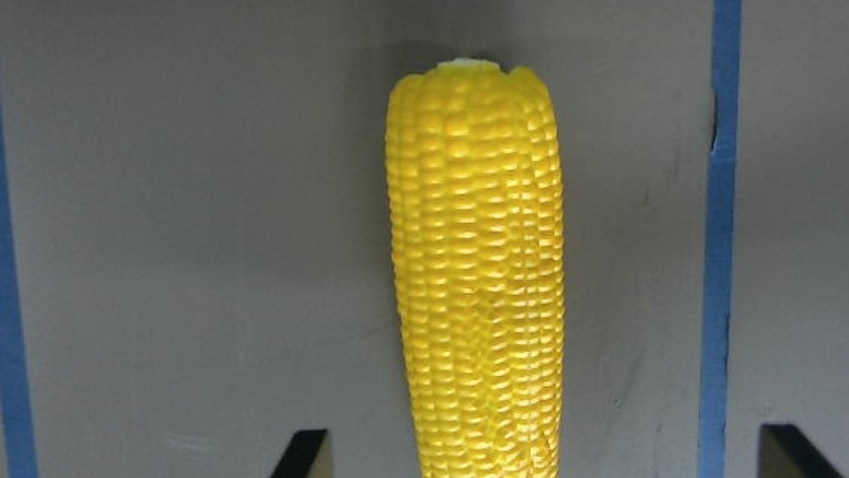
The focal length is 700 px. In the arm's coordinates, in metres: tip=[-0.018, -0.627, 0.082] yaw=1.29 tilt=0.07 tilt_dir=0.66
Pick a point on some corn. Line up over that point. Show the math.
Corn: at (472, 134)
Spot straight below the gripper: (521, 377)
Error right in the picture ≈ -0.014 m
Error up in the picture ≈ 0.069 m
Picture right, in the arm's axes = (cos(yaw), sin(yaw)) = (cos(1.29), sin(1.29)) = (0.277, 0.961)
Picture up, in the arm's axes = (-sin(yaw), cos(yaw)) = (-0.961, 0.277)
Move = error right * picture right + error up * picture up = -0.014 * (0.277, 0.961) + 0.069 * (-0.961, 0.277) = (-0.070, 0.006) m
Goal = tip + move = (-0.018, -0.627) + (-0.070, 0.006) = (-0.088, -0.621) m
Length of the move = sqrt((-0.070)^2 + 0.006^2) = 0.070 m
Lined up to begin with (within 0.02 m)? 0.070 >= 0.02, so no
